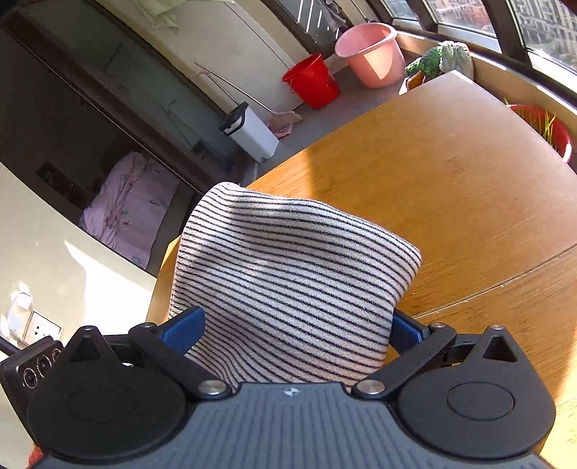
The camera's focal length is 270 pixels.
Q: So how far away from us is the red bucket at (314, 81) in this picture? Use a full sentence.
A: The camera's distance to the red bucket at (314, 81) comes out to 1.57 metres.
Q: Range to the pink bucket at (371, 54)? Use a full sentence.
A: The camera's distance to the pink bucket at (371, 54) comes out to 1.20 metres.
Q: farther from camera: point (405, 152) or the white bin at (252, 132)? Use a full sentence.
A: For point (405, 152) versus the white bin at (252, 132), the deeper object is the white bin at (252, 132).
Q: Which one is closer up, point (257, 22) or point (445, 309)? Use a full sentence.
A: Of point (257, 22) and point (445, 309), the shallower in depth is point (445, 309).
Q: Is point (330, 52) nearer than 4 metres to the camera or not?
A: yes
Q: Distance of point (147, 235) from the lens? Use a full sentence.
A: Point (147, 235) sits 1.62 metres from the camera.
